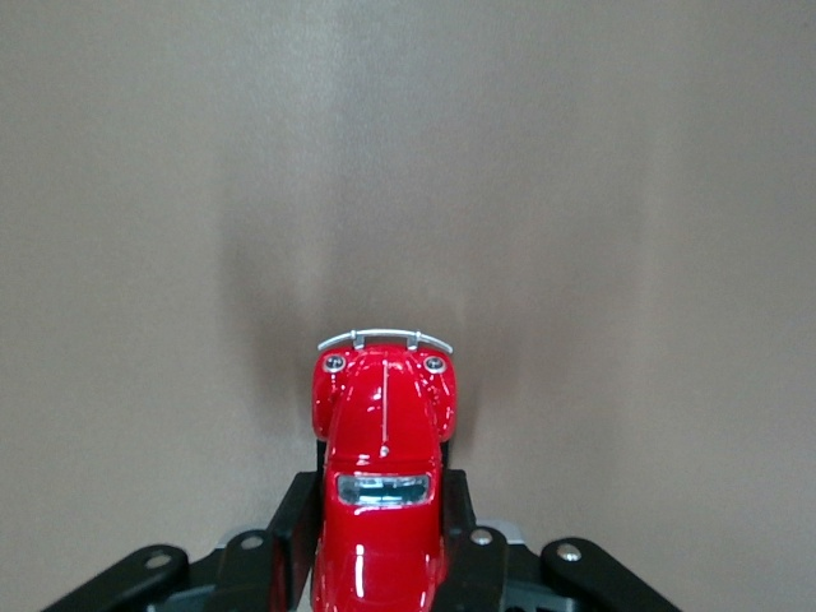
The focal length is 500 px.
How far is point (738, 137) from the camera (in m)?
0.167
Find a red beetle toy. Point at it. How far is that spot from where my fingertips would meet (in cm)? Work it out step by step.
Where the fingertips would meet: pixel (380, 498), depth ≈ 16.4 cm
Red beetle toy: pixel (384, 389), depth ≈ 14.0 cm
Ahead = object depth - fingertip depth = 14.0 - 16.4 = -2.4 cm
Right of the fingertips ≈ 0.3 cm
Down from the fingertips ≈ -4.0 cm
Distance = sqrt(ahead^2 + right^2 + down^2) = sqrt((-2.4)^2 + 0.3^2 + (-4.0)^2) = 4.7 cm
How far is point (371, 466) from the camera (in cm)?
13.5
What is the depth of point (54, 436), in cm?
16.6
